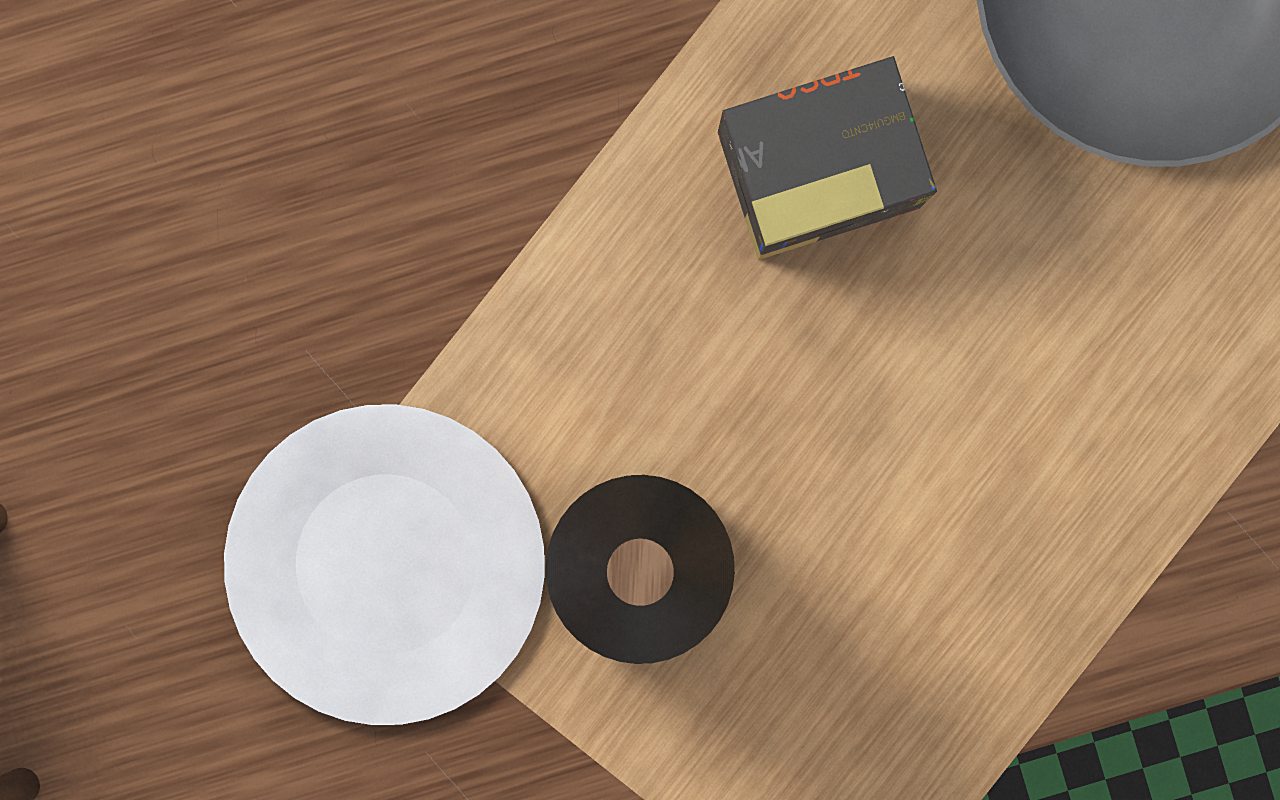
> Distance, the bottle at (640, 569) to the plate at (384, 564)?
A) 2 feet B) 1 foot C) 3 feet
B
> please estimate depth for the box at (826, 157)
A) 5 feet B) 13 feet C) 8 feet
C
> Give me the range from the camera to the bottle at (640, 569).
A) 8 feet B) 15 feet
A
> what depth is the spot at (1027, 770) at
A) 6 feet B) 12 feet C) 22 feet
B
> Tell me if the plate at (384, 564) is beyond 4 feet from the camera.
A) No B) Yes
B
